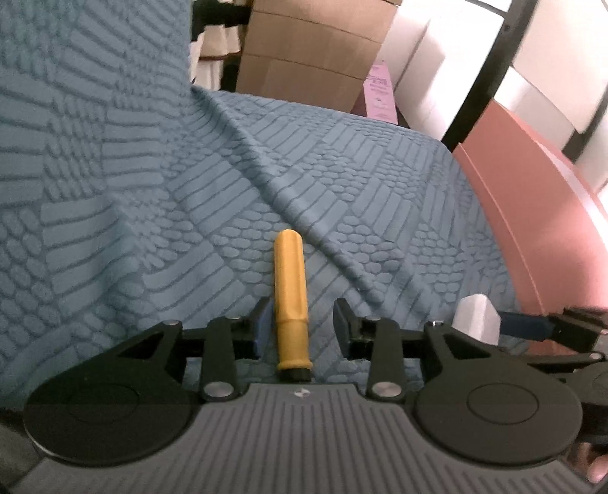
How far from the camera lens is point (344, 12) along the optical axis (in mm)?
637

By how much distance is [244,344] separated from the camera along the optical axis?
0.09m

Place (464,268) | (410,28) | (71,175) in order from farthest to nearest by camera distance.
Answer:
(410,28), (464,268), (71,175)

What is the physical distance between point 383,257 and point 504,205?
0.19 meters

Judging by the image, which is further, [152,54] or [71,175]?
[152,54]

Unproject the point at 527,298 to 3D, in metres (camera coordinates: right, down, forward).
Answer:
(0.229, 0.062, 0.218)

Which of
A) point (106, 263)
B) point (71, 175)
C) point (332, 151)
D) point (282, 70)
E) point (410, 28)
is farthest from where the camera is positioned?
point (410, 28)

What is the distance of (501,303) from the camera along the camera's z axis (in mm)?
223

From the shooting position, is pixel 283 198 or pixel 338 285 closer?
pixel 338 285

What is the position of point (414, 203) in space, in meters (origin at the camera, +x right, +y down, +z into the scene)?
(0.113, -0.035, 0.273)

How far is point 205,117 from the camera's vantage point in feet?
0.92

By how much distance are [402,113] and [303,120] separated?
114.6 centimetres

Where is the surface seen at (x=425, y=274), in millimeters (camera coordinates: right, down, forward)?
(104, 32, 225)

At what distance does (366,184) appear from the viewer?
274mm

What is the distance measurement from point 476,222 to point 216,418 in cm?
32.5

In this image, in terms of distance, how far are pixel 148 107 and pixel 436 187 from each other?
1.025ft

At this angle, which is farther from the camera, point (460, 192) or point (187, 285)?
point (460, 192)

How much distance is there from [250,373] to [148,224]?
12.8cm

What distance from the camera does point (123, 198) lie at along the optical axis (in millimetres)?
178

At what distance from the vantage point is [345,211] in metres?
0.24

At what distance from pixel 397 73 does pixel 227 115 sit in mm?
1302

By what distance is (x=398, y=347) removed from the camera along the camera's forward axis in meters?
0.08

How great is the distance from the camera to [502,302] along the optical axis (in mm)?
223
